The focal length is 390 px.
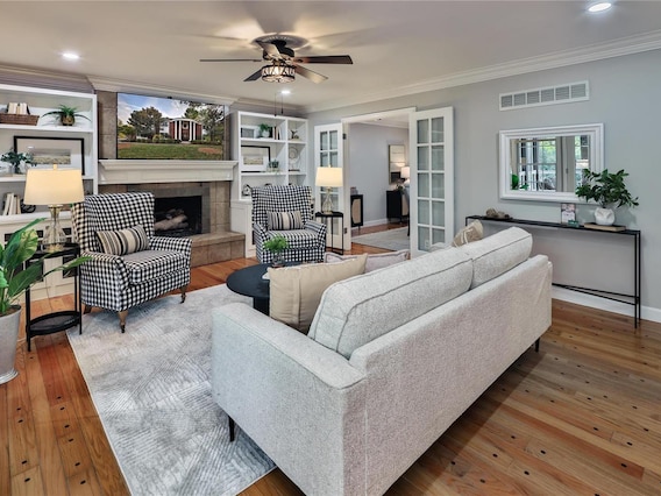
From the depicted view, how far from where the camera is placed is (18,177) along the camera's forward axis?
3.96 metres

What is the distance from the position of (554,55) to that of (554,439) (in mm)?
3616

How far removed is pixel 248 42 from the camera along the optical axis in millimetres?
3421

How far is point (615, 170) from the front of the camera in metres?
3.76

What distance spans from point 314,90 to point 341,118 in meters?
0.95

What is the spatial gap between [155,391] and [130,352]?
0.67 m

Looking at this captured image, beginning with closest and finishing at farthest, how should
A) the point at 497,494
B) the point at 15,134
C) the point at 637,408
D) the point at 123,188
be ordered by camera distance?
the point at 497,494 < the point at 637,408 < the point at 15,134 < the point at 123,188

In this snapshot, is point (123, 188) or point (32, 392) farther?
point (123, 188)

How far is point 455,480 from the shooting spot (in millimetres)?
1715

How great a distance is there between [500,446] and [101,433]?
1.99 meters

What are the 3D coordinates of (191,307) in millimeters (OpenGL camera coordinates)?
(-1370, -588, -3788)

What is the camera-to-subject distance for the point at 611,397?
2398 millimetres

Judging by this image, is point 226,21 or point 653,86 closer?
point 226,21

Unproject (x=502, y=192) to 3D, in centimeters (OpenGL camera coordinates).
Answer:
(194, 63, -454)

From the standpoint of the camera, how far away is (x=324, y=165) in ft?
22.4

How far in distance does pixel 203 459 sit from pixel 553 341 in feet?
8.98

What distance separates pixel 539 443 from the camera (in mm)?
1975

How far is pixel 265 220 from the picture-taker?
5182 millimetres

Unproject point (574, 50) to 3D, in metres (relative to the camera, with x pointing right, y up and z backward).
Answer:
(2.30, 1.87, -3.82)

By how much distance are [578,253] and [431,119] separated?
234 cm

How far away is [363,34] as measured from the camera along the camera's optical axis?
3.31 m

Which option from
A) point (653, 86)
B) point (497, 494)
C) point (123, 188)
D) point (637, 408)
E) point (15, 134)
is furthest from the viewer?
point (123, 188)

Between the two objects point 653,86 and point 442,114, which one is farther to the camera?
point 442,114
